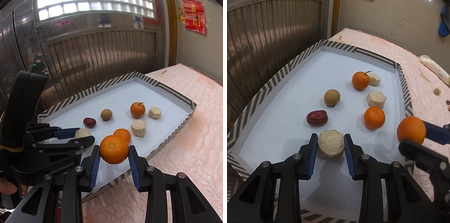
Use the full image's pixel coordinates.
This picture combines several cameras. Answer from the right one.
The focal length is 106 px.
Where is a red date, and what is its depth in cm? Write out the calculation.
Location: (317, 118)
Endpoints: (306, 120), (327, 117)
Apparent span = sqrt((327 - 306)^2 + (120 - 117)^2) = 21 px
Actual span: about 2.8 cm
Distance = focal length * actual span / apparent span = 106 * 2.8 / 21 = 14.1 cm
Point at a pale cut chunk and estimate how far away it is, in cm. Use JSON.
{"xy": [331, 145], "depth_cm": 10.7}
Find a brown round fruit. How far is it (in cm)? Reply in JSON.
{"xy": [332, 97], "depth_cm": 14.8}
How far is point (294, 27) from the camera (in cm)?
31.1
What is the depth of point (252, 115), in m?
0.12
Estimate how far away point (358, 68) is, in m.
0.23
